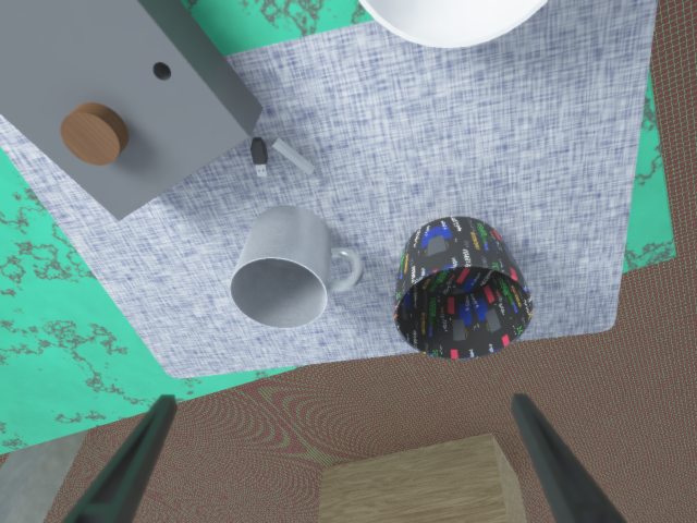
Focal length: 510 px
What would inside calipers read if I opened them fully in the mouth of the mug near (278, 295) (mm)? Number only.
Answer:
77
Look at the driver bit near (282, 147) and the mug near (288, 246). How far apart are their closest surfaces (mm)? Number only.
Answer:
36
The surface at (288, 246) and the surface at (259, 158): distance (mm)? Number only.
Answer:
74
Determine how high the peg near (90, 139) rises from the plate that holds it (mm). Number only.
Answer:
16
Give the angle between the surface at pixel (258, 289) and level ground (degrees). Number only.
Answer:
88
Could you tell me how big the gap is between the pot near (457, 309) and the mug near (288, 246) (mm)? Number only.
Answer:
29
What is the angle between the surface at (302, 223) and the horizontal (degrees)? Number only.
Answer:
88
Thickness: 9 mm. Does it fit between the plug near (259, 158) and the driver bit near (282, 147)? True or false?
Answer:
False
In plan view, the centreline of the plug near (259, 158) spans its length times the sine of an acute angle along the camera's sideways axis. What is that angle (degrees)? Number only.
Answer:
7
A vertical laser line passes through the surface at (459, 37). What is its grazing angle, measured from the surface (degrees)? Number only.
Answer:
13
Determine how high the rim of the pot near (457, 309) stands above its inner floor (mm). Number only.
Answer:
73
